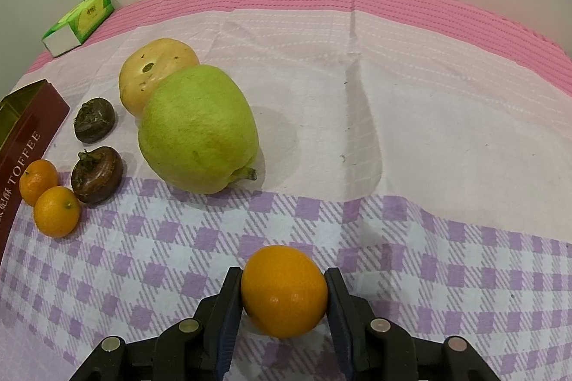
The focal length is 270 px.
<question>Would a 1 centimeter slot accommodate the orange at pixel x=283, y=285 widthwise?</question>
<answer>No</answer>
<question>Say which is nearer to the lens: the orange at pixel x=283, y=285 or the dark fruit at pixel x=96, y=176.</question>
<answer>The orange</answer>
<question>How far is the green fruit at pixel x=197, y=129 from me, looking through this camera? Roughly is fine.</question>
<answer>10 centimeters</answer>
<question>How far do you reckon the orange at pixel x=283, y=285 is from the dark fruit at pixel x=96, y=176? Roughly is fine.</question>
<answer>14 centimeters</answer>
